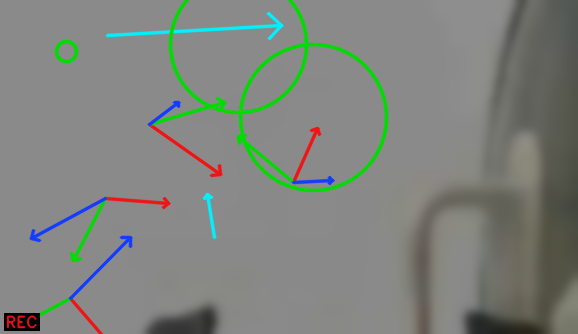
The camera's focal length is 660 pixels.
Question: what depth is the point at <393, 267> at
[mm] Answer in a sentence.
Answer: I'd estimate 545 millimetres.

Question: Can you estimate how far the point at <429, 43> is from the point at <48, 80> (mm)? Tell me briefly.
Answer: Roughly 332 millimetres in a straight line.

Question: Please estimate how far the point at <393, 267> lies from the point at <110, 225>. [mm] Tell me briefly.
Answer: Around 239 millimetres.

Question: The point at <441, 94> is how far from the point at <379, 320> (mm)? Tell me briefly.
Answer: Close to 197 millimetres.

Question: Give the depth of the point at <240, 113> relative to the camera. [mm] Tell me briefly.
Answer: Somewhere near 568 millimetres.

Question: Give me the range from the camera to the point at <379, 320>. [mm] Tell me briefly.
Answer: Roughly 541 millimetres from the viewpoint.

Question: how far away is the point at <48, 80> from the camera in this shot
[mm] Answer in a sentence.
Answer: That's 577 millimetres.

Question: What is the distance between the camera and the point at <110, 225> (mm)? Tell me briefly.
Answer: Maybe 559 millimetres.

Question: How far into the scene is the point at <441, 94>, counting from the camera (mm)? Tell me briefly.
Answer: Depth: 560 millimetres.

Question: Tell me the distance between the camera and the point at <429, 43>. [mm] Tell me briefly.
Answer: 567 millimetres or so.

